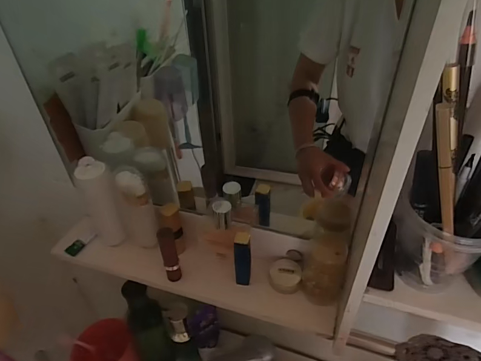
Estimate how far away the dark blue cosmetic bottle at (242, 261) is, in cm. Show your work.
Opposite edges: (241, 231), (243, 285)
Physical size ~ 6.5 cm
Size in pixels = sqrt((243 - 241)**2 + (285 - 231)**2) = 54 px
Focal length ~ 350 px
Depth = focal length * physical size / size in pixels = 350 * 6.5 / 54 = 42.1 cm
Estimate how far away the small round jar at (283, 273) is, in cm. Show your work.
Opposite edges: (285, 258), (285, 293)
Physical size ~ 4.5 cm
Size in pixels = 293 - 258 = 35 px
Depth = focal length * physical size / size in pixels = 350 * 4.5 / 35 = 45.0 cm
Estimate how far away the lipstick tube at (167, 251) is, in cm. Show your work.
Opposite edges: (163, 227), (175, 282)
Physical size ~ 6.9 cm
Size in pixels = sqrt((175 - 163)**2 + (282 - 227)**2) = 56 px
Depth = focal length * physical size / size in pixels = 350 * 6.9 / 56 = 43.1 cm
